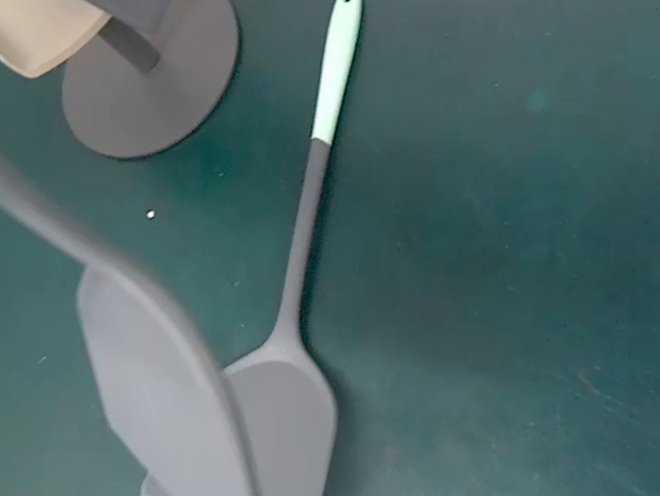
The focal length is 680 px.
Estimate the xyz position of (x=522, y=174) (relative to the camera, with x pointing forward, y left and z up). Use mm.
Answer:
(381, -112, 40)

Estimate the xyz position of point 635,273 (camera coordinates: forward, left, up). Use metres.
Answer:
(0.345, -0.162, -0.012)

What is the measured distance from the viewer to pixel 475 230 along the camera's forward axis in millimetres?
382

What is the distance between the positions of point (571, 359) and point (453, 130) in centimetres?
14.3

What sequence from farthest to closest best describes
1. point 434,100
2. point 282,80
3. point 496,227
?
point 282,80
point 434,100
point 496,227

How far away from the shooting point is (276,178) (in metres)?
0.437

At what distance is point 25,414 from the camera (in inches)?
17.71

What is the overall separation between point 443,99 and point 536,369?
6.38 inches

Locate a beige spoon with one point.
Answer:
(7,1)

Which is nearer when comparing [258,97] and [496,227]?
[496,227]

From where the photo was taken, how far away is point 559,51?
39.5cm

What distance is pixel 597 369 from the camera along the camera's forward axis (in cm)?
33.9

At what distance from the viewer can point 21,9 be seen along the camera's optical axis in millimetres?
372

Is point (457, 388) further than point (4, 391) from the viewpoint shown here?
No

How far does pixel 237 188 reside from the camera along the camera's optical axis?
0.445 meters

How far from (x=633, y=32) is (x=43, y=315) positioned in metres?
0.406

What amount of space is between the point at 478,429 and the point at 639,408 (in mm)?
80

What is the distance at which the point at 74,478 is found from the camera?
0.426 m
